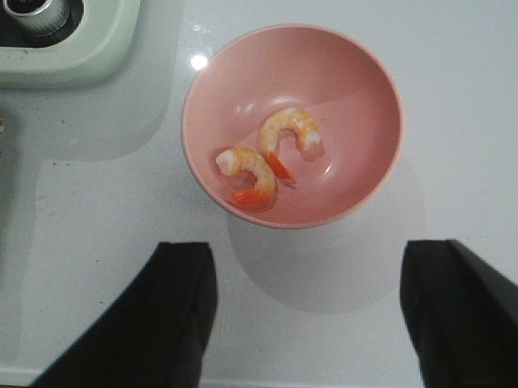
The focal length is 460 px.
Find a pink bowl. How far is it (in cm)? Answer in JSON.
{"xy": [276, 68], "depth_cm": 32.6}
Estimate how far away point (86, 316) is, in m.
0.305
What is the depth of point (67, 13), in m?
0.306
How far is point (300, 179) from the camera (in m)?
0.322
